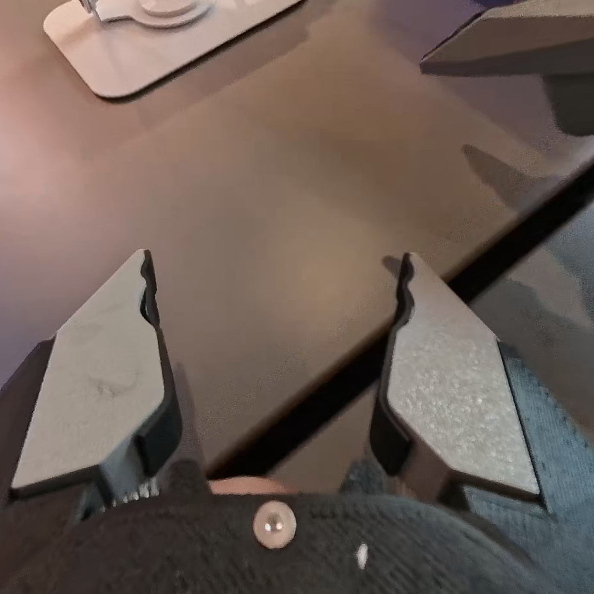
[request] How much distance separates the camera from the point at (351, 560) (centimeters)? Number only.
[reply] 4.9
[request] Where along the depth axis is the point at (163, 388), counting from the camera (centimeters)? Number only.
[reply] 7.4
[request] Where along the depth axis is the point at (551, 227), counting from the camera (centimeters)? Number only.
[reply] 21.9
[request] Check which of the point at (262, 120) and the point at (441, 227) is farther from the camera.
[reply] point at (262, 120)
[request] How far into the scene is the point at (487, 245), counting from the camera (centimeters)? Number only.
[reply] 21.5
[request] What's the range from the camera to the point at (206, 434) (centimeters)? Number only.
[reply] 18.1
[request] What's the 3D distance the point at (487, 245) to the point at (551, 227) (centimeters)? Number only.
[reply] 4.1
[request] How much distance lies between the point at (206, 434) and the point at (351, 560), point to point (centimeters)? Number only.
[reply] 14.7
